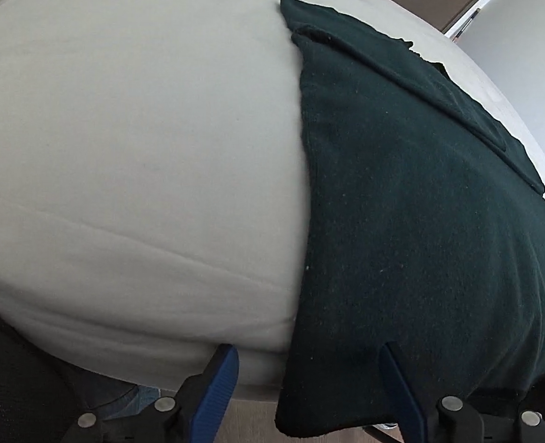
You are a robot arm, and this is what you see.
camera-to-white bed at [120, 157] distance: 0.113 m.
distance camera to the dark green knit garment at [425, 228]: 0.142 m.
distance camera to the spot at [131, 429]: 0.061 m.
line length the dark green knit garment at [425, 228] to the spot at [412, 313]: 0.050 m.
dist the spot at [436, 333] to the white bed at [120, 157]: 0.174 m.
d(the spot at [206, 283], the spot at [297, 136]): 0.098 m.
